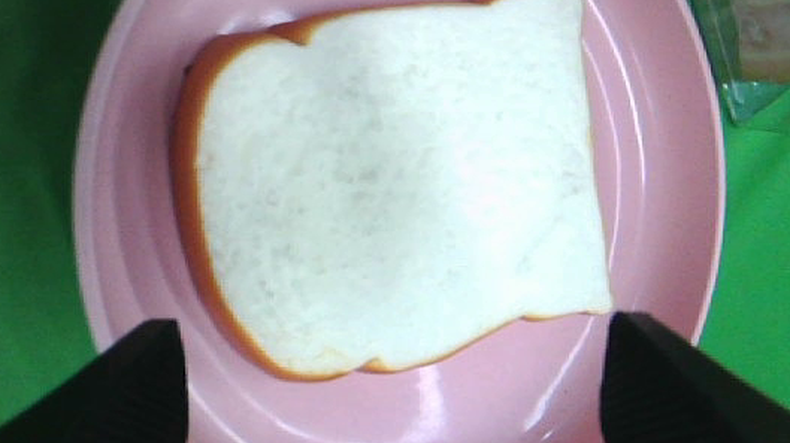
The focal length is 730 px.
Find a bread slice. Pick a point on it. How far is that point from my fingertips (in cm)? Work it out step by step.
Where the fingertips would meet: at (392, 368), depth ≈ 12.1 cm
Bread slice: at (396, 179), depth ≈ 20.2 cm
Forward = object depth - fingertip depth = 20.2 - 12.1 = 8.1 cm
Right of the fingertips ≈ 0.1 cm
Down from the fingertips ≈ -3.0 cm
Straight-line distance = sqrt(forward^2 + right^2 + down^2) = sqrt(8.1^2 + 0.1^2 + (-3.0)^2) = 8.6 cm
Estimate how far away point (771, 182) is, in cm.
32.3
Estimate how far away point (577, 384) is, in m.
0.256
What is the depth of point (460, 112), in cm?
21.2
